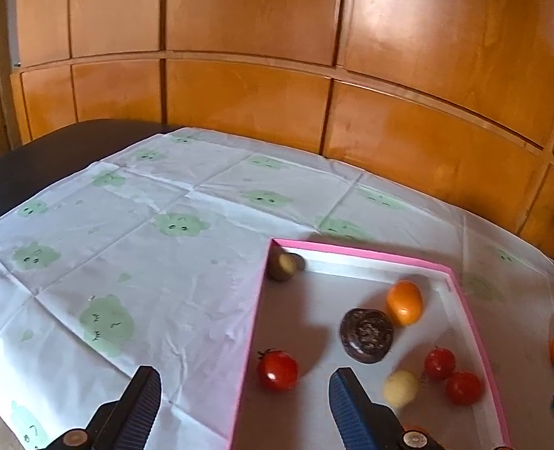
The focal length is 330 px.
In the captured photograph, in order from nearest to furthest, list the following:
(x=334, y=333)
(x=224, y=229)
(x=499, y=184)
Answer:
(x=334, y=333), (x=224, y=229), (x=499, y=184)

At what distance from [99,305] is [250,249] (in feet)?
0.52

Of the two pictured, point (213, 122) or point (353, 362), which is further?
point (213, 122)

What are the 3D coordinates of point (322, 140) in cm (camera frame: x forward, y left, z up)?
(59.6, -8.4, 15.7)

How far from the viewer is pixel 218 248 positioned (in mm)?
335

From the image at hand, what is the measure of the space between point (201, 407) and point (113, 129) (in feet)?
2.17

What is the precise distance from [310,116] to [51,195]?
1.465 ft

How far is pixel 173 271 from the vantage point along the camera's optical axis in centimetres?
29.7

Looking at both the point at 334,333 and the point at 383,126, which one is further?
the point at 383,126

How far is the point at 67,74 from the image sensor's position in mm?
783

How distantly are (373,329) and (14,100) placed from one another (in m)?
1.46

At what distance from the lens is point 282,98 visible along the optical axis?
590mm

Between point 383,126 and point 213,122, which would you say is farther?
point 213,122

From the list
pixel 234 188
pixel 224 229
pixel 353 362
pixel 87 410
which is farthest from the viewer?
pixel 234 188

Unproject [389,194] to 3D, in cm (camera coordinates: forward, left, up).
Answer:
(48.9, -17.1, 5.1)

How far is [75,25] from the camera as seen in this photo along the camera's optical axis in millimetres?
683

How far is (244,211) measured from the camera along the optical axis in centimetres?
39.5

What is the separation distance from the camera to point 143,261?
30.5cm

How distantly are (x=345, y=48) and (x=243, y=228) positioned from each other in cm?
36.7

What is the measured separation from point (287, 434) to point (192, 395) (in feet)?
0.22

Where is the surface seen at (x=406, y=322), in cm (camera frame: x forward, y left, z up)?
(25.5, -10.9, -7.7)

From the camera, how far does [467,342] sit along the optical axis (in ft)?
0.78

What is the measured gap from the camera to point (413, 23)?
42.6 centimetres
